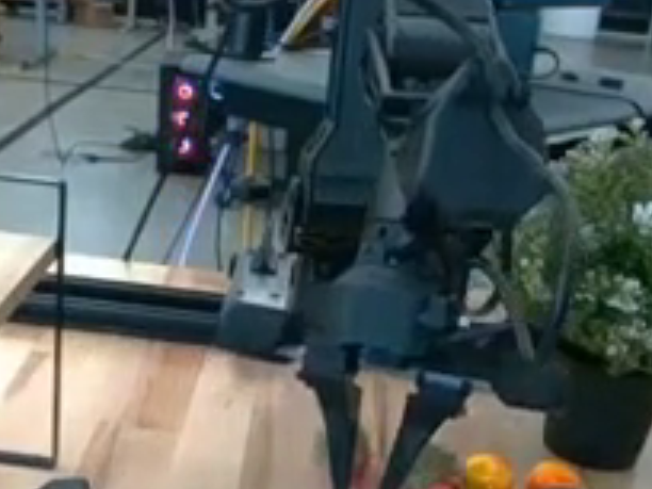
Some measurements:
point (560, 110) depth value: 123.5cm.
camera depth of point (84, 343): 76.9cm.
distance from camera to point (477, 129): 48.7cm.
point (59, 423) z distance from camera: 63.2cm.
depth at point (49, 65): 438.2cm.
